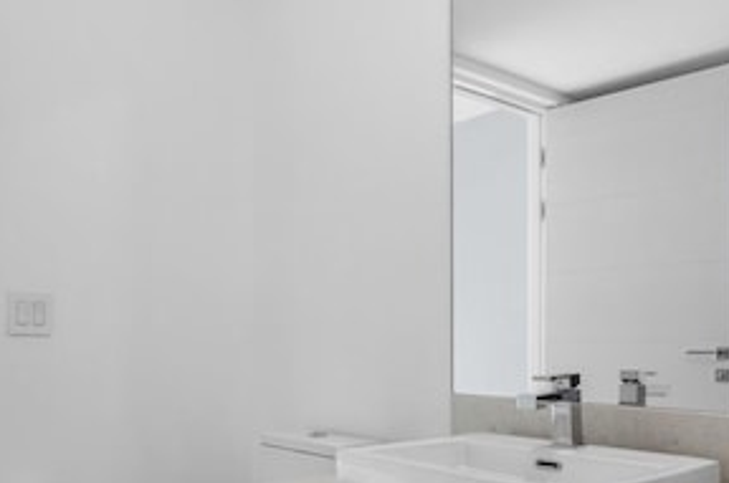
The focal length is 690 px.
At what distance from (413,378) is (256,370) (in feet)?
2.31

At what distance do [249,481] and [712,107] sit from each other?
175cm

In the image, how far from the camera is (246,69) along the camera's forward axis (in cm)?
260

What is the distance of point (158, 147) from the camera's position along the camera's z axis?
7.54 ft

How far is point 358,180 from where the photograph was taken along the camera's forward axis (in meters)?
2.18

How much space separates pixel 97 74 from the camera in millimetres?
2180

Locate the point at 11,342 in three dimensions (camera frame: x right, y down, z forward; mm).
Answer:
(-1041, 295, 1875)

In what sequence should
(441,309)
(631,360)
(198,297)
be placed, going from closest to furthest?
(631,360) → (441,309) → (198,297)

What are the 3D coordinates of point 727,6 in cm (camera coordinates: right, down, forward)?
(69, -44, 158)

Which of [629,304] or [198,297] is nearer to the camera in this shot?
[629,304]

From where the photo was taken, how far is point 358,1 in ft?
7.35

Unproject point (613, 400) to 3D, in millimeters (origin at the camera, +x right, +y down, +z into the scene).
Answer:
(544, 369, 1625)

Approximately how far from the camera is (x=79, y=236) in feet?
6.78

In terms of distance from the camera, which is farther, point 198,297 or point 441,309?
point 198,297

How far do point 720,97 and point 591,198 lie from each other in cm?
32

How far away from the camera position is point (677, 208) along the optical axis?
1.61 m

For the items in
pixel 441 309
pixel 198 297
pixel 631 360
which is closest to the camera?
pixel 631 360

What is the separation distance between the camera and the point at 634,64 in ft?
5.64

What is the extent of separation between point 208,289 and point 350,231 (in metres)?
0.56

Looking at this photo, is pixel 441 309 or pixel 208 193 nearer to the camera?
pixel 441 309

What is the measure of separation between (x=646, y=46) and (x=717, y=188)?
36 centimetres

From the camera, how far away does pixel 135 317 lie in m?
2.16

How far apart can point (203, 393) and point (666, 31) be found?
165 centimetres
